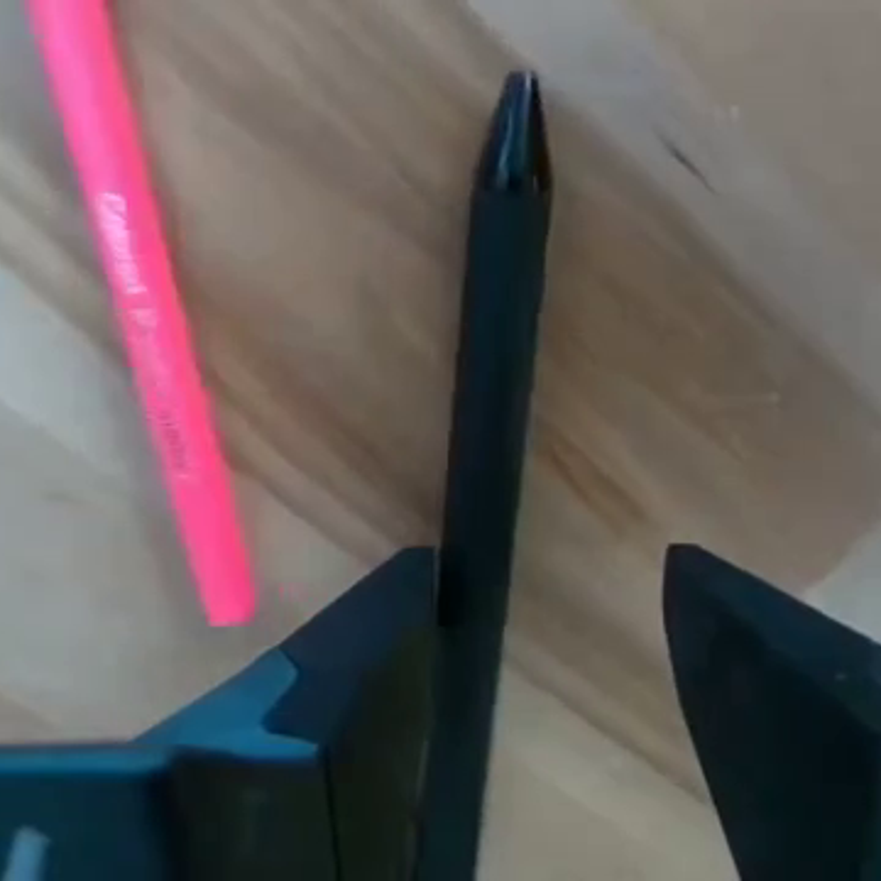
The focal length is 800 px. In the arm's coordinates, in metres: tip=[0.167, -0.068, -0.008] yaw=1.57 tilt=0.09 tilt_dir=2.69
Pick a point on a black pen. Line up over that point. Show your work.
Black pen: pixel (490, 368)
Going straight down, the gripper lands at: (556, 559)
Gap right in the picture: about -0.010 m
Gap up in the picture: about 0.029 m
Picture right, in the arm's axes = (cos(yaw), sin(yaw)) = (cos(1.57), sin(1.57)) = (0.001, 1.000)
Picture up, in the arm's axes = (-sin(yaw), cos(yaw)) = (-1.000, 0.001)
Move = gap right * picture right + gap up * picture up = -0.010 * (0.001, 1.000) + 0.029 * (-1.000, 0.001) = (-0.029, -0.010) m
Target = tip + move = (0.167, -0.068) + (-0.029, -0.010) = (0.138, -0.078) m
Distance to move = sqrt((-0.029)^2 + (-0.010)^2) = 0.031 m
Lined up before the move (within 0.02 m)? 0.031 >= 0.02, so no
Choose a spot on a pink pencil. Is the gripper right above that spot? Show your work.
Pink pencil: pixel (145, 309)
Going straight down, the gripper lands at: (556, 559)
Gap right in the picture: about -0.053 m
Gap up in the picture: about 0.037 m
Picture right, in the arm's axes = (cos(yaw), sin(yaw)) = (cos(1.57), sin(1.57)) = (0.001, 1.000)
Picture up, in the arm's axes = (-sin(yaw), cos(yaw)) = (-1.000, 0.001)
Move = gap right * picture right + gap up * picture up = -0.053 * (0.001, 1.000) + 0.037 * (-1.000, 0.001) = (-0.037, -0.053) m
Target = tip + move = (0.167, -0.068) + (-0.037, -0.053) = (0.130, -0.121) m
Distance to move = sqrt((-0.037)^2 + (-0.053)^2) = 0.065 m
Lined up (within 0.02 m)? 0.065 >= 0.02, so no
